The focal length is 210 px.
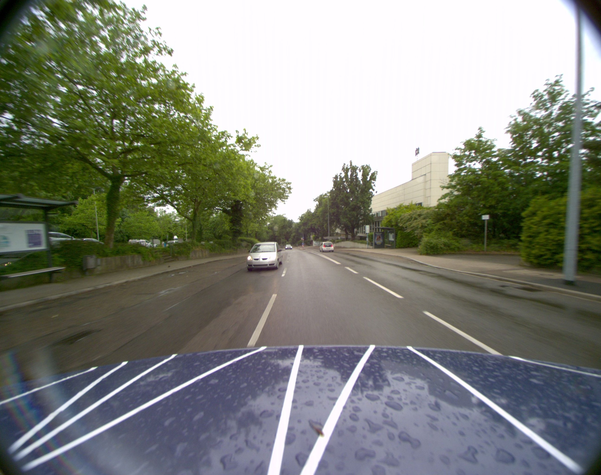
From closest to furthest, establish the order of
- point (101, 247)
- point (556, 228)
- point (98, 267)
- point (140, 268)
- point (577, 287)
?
1. point (577, 287)
2. point (556, 228)
3. point (98, 267)
4. point (101, 247)
5. point (140, 268)

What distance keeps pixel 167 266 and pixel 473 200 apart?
22.8m

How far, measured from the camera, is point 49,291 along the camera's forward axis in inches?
280

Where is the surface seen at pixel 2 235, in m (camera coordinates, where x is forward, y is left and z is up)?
(6.47, 9.18, 0.12)

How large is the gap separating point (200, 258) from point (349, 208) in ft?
82.6

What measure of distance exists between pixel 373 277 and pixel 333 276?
172 cm

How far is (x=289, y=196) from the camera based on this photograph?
2573cm

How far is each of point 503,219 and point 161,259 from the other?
79.6ft

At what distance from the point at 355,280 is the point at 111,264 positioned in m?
11.8

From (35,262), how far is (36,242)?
1.37 meters

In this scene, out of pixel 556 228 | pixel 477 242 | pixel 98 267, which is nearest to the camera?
pixel 556 228

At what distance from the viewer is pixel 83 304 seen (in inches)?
246

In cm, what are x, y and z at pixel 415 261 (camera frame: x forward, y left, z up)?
(1369, -740, -144)

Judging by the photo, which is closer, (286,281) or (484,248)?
(286,281)

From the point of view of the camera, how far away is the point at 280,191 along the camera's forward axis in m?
28.6

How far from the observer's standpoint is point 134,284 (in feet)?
29.5

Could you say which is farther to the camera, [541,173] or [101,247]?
[541,173]

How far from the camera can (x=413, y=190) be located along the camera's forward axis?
123 ft

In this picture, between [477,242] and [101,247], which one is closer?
[101,247]

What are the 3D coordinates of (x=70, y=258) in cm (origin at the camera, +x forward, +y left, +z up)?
(905, 991, -78)

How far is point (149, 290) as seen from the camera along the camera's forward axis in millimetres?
7771

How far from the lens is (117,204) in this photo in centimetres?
1098

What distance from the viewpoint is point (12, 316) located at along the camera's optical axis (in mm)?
5197
